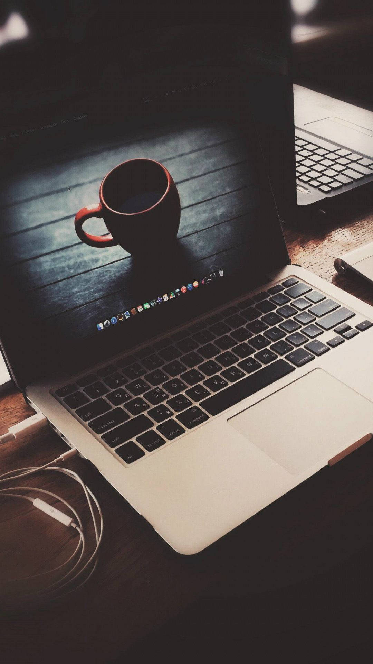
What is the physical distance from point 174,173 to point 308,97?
56 centimetres

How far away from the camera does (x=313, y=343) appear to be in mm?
624

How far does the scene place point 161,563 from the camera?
0.45 meters

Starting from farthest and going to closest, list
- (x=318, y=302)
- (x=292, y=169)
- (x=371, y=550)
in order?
1. (x=292, y=169)
2. (x=318, y=302)
3. (x=371, y=550)

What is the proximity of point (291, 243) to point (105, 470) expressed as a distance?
53 centimetres

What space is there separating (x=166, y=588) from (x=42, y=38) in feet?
2.08

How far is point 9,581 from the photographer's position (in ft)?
1.44

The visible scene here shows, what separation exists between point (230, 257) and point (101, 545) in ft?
1.33

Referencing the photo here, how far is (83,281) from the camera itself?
2.04ft

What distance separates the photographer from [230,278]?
704 mm

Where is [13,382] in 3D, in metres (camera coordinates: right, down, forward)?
(-0.21, 0.06, 0.62)

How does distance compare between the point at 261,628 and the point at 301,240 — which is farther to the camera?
the point at 301,240

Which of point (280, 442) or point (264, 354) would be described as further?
point (264, 354)

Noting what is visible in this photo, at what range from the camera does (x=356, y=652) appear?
66cm

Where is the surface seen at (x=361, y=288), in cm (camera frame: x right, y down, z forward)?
(26, -6, 74)

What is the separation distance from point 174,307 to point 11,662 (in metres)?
0.42

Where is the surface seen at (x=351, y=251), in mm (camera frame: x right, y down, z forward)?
(250, -121, 768)

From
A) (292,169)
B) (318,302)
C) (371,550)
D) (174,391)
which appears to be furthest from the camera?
(292,169)

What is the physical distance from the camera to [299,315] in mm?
667

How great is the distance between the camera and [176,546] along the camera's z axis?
43 cm

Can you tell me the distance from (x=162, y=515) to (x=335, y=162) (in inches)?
29.2

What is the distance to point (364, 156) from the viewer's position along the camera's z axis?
941 millimetres

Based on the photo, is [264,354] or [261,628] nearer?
[261,628]
